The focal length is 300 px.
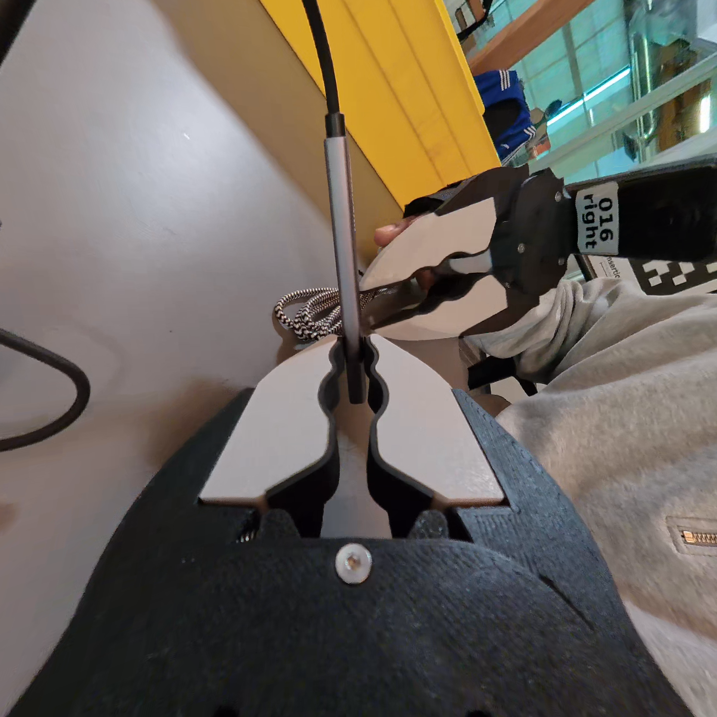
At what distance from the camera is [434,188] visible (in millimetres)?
313

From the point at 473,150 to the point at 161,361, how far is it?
31.2cm

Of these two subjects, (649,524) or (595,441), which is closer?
(649,524)

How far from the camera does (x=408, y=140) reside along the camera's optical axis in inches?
11.06

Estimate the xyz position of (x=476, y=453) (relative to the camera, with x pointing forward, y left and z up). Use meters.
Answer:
(0.073, -0.029, -0.023)

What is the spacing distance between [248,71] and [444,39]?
0.478 ft

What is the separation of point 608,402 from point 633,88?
6.08 metres

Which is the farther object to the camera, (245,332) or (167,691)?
(245,332)

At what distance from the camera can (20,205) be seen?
0.09m

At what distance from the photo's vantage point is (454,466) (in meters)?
0.07

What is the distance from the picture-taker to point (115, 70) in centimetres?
12.1

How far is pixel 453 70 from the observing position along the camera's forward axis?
0.23 m

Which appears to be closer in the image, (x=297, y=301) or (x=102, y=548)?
(x=102, y=548)

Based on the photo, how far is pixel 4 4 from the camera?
0.09m

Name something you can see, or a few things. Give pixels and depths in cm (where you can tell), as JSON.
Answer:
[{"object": "grey sleeve", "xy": [582, 388]}, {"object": "slim grey hub", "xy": [342, 233], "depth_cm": 11.2}, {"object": "yellow panel", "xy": [387, 98], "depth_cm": 25.7}]

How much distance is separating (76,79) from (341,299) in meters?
0.12

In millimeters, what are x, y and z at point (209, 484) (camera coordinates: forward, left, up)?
(67, 33, -28)

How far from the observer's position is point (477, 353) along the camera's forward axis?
54.0cm
